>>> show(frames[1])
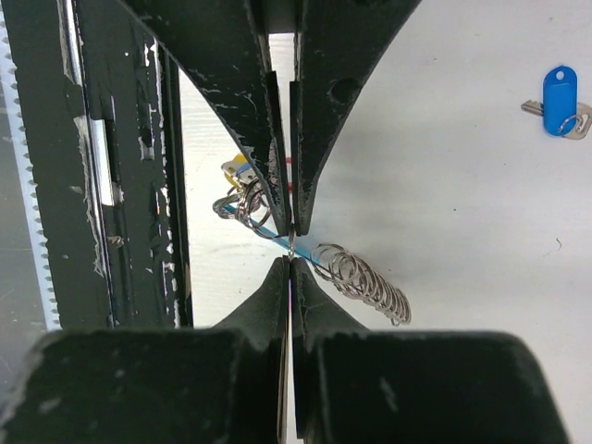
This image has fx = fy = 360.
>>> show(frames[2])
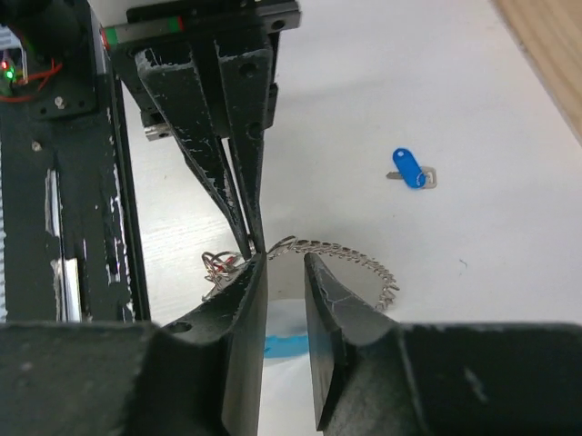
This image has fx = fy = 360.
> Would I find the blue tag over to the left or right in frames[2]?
right
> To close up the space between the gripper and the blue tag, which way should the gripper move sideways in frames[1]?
right
